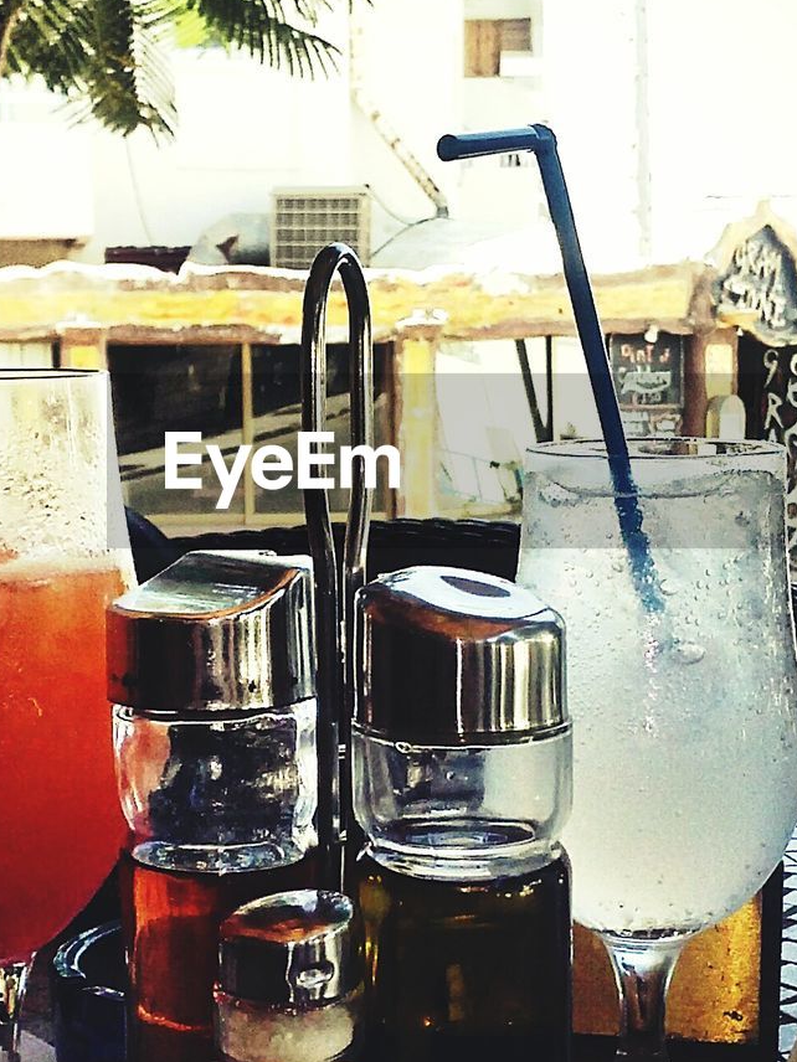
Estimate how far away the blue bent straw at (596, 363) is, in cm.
55.9
